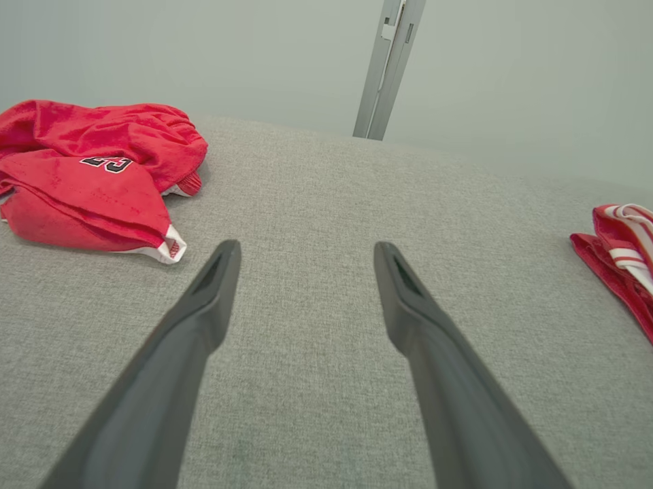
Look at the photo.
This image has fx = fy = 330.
**Please report the distance between the lens and pixel (404, 223). Measure in metres. Round it.**
0.30

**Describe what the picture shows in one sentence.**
A gripper's two dark grey fingers reach over a grey textured surface, with a crumpled red cloth item with a number on it at the left, a red and white striped cloth item at the right edge, and a pale wall with a metal post behind.

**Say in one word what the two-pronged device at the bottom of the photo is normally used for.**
Gripping

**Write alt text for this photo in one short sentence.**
Two gripper fingers over a grey surface with red and white fabric on either side.

